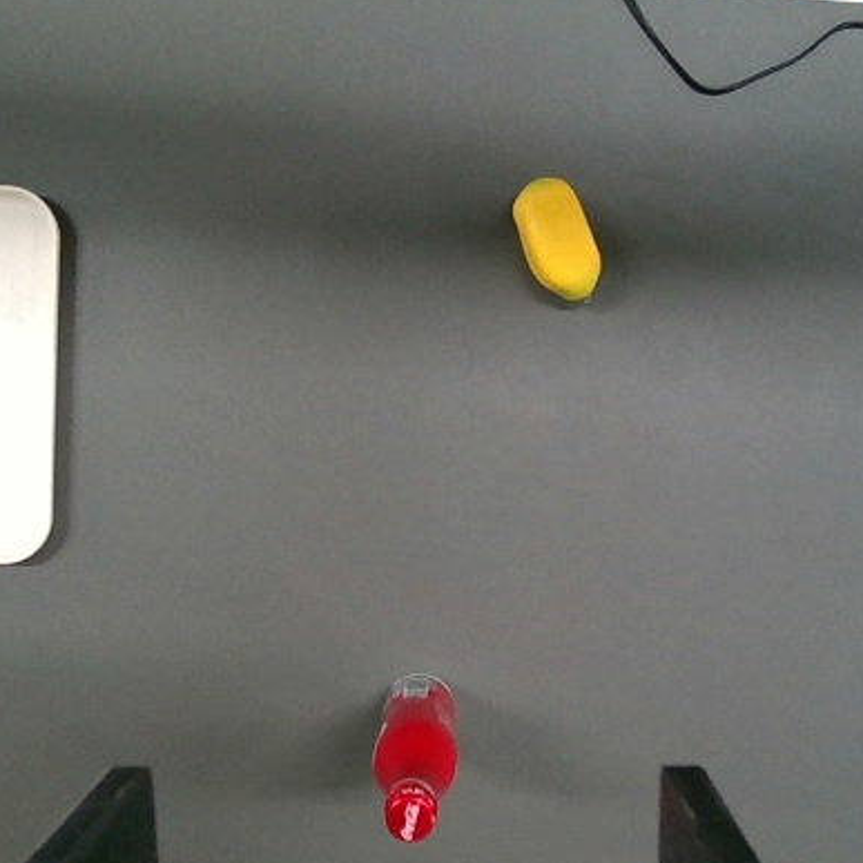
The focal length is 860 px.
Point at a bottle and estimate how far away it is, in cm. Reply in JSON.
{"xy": [413, 754], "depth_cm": 50.2}
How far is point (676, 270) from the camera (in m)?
0.624
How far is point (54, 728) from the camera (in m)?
0.633
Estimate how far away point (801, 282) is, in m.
0.627
